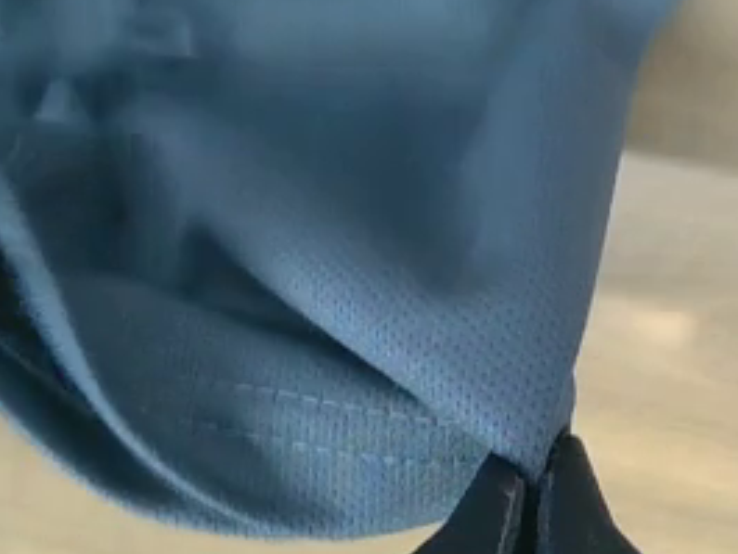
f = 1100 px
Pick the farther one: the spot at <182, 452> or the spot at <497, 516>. spot at <182, 452>
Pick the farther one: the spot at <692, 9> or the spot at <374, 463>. spot at <692, 9>
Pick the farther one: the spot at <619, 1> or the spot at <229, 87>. spot at <229, 87>
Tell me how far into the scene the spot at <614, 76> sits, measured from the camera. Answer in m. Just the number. 0.200
